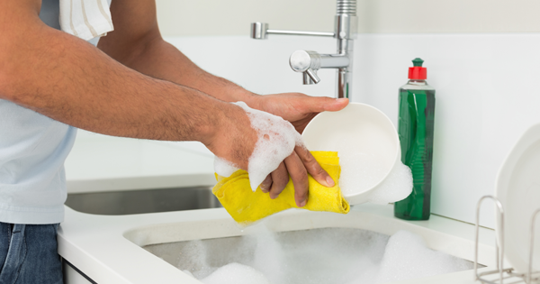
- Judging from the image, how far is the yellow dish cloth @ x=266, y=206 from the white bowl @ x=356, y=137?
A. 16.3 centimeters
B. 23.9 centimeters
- A
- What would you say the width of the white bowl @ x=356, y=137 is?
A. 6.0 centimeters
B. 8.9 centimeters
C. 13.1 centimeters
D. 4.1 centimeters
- C
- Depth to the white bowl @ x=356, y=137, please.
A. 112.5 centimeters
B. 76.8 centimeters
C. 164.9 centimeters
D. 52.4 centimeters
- A
